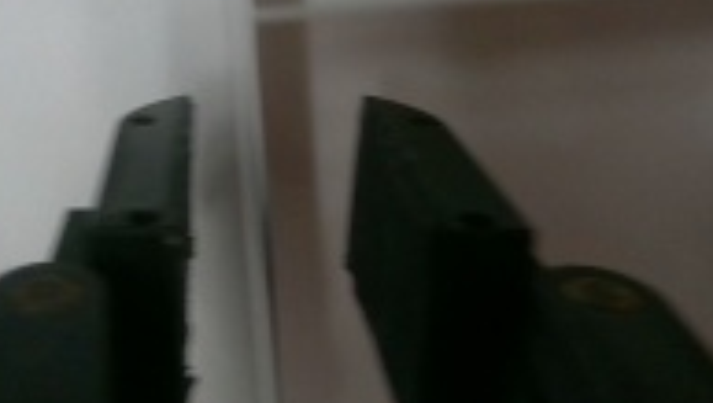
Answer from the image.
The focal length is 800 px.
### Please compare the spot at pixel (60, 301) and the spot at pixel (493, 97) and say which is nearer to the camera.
the spot at pixel (60, 301)

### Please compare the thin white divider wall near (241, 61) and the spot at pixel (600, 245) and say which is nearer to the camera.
the thin white divider wall near (241, 61)

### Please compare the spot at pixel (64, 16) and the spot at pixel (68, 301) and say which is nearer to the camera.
the spot at pixel (68, 301)

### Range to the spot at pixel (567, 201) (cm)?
20.2cm

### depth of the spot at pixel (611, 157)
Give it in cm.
20.2cm

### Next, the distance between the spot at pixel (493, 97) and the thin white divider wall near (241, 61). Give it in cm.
6.1cm

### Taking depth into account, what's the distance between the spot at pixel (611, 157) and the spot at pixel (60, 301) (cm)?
15.8cm

